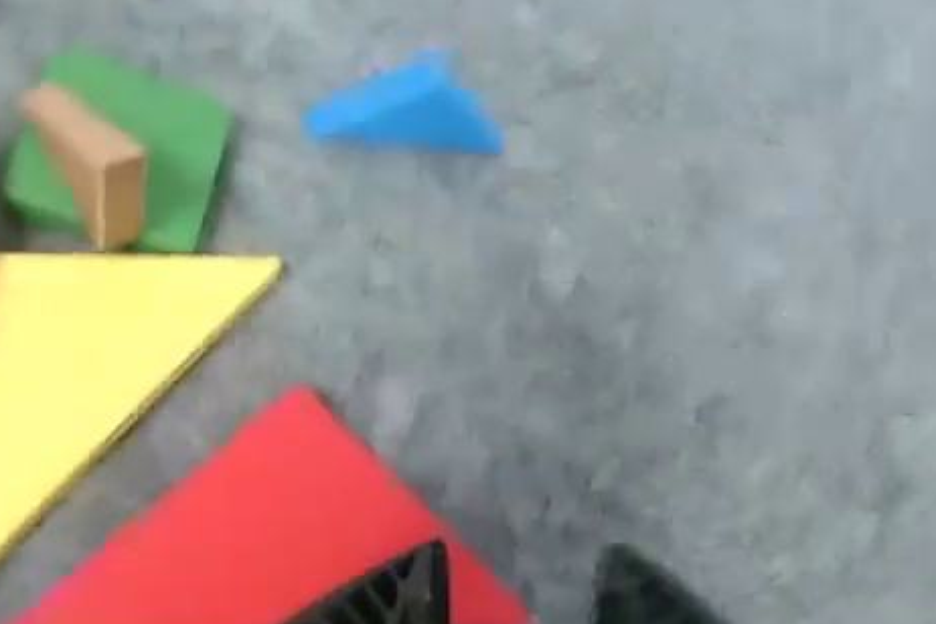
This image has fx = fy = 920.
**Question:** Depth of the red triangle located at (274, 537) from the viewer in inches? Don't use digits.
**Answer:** seven inches

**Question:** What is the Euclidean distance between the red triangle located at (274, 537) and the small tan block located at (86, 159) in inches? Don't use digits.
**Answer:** three inches

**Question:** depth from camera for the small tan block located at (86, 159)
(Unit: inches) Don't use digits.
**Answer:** six inches

